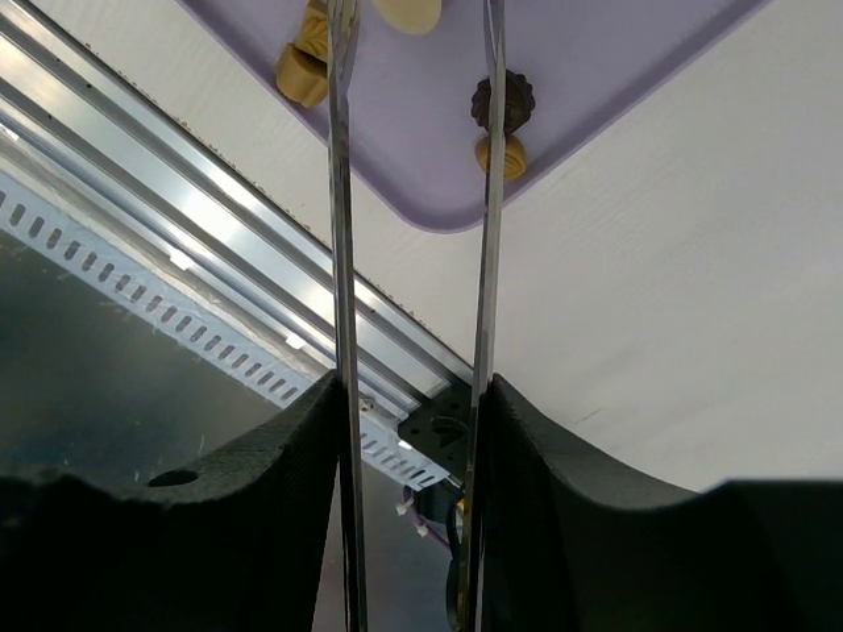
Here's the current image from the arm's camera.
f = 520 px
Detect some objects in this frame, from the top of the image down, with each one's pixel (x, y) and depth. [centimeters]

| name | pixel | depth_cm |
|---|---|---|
| orange-brown candy | [312, 38] | 22.2 |
| dark brown chocolate candy | [520, 103] | 23.5 |
| purple tray | [414, 133] | 25.9 |
| pale yellow round object | [515, 162] | 25.1 |
| silver aluminum rail | [149, 177] | 28.1 |
| white perforated metal strip | [32, 220] | 29.8 |

